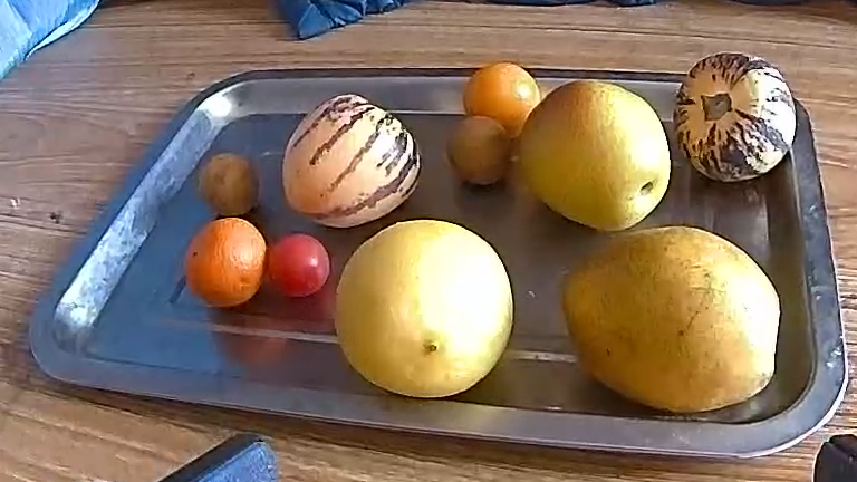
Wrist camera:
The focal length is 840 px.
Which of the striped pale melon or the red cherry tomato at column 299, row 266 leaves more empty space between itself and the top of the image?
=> The red cherry tomato.
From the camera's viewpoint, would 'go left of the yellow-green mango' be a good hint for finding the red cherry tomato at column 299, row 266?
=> Yes.
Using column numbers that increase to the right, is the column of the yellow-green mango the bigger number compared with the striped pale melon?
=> Yes.
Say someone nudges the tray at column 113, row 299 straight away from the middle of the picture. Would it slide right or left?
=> Left.
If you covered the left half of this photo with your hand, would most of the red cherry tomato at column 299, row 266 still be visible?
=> No.
